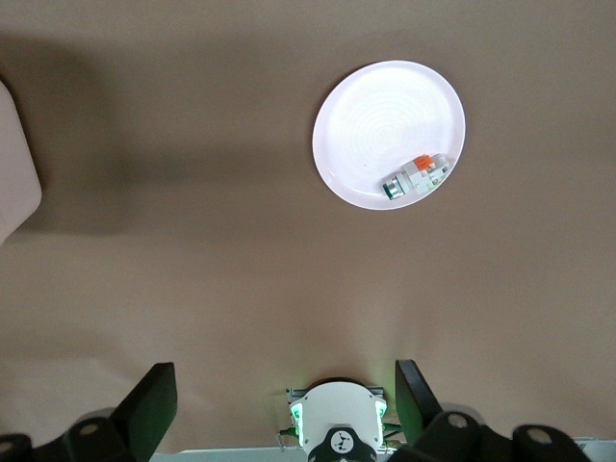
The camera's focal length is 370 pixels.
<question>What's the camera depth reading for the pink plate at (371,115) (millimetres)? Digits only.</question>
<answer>448</answer>
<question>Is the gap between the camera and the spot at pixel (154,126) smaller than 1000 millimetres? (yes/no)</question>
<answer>yes</answer>
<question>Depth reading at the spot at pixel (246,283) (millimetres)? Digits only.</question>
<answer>585</answer>
